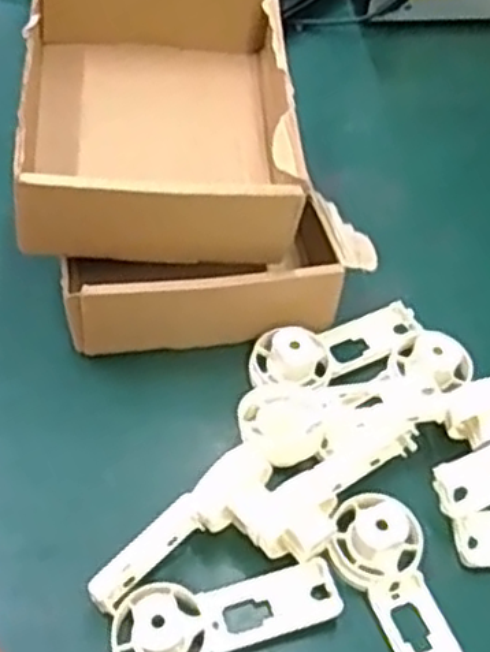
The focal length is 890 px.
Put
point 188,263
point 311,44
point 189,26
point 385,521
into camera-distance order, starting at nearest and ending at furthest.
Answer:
point 385,521, point 188,263, point 189,26, point 311,44

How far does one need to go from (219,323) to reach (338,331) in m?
0.066

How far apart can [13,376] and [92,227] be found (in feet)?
0.300

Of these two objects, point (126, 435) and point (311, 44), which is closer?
point (126, 435)

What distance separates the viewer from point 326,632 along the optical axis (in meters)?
0.375

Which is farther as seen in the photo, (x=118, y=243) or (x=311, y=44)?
(x=311, y=44)

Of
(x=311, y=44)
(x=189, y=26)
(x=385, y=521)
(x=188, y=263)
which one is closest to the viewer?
(x=385, y=521)

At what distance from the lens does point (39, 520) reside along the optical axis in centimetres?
39.0

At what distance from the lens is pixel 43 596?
1.220ft

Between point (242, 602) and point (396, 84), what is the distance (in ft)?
1.243

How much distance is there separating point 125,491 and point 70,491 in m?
0.025

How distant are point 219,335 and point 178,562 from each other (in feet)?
0.387

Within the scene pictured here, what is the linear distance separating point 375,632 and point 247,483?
81mm

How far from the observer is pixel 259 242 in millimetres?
419

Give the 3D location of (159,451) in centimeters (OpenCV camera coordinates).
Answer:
(-4.1, 6.0, 42.2)

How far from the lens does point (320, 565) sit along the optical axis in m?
0.381

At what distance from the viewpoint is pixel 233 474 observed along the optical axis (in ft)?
1.231

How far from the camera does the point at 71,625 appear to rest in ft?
1.204

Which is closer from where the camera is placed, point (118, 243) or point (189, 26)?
point (118, 243)

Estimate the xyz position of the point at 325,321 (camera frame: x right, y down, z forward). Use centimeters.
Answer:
(4.0, -0.2, 45.4)

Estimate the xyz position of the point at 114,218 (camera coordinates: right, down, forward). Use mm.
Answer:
(-59, -49, 397)

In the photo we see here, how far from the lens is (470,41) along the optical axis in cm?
63.7

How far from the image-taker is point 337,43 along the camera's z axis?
63.0 centimetres
